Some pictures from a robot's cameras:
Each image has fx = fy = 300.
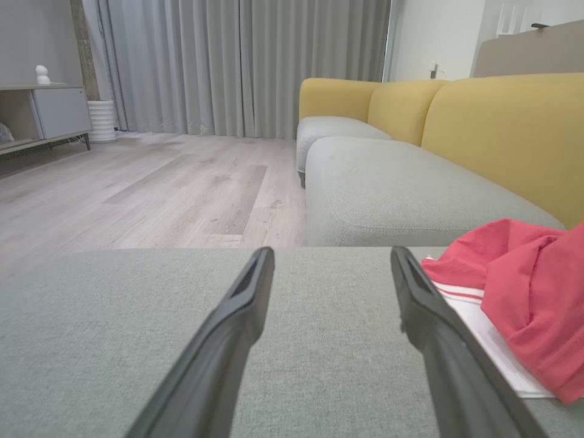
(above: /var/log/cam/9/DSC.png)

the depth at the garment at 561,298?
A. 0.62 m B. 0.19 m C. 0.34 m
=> B
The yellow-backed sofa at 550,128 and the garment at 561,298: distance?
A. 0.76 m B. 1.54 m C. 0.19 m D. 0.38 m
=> A
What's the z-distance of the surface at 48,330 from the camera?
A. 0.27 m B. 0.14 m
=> A
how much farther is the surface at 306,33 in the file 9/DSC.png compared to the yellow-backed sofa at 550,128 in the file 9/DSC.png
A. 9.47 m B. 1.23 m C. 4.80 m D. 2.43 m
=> D
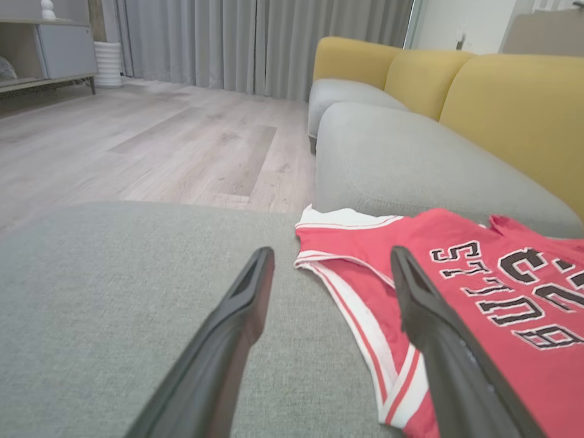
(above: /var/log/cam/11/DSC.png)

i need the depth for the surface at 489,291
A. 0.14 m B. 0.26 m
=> B
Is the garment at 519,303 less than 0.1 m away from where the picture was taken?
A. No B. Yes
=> A
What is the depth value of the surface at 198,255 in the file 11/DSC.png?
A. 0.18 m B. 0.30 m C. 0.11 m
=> B
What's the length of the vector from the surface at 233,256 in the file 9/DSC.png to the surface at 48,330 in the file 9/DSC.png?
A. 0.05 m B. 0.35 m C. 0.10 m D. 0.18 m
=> D
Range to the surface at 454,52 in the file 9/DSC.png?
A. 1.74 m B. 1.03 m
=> A
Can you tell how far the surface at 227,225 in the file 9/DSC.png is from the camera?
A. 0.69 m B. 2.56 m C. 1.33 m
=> C
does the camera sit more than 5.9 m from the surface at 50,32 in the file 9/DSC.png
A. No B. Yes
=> A
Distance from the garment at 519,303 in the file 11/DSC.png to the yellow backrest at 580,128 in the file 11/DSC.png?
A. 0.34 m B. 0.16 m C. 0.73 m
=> C
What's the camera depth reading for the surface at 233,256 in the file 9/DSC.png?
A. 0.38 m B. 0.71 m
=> A
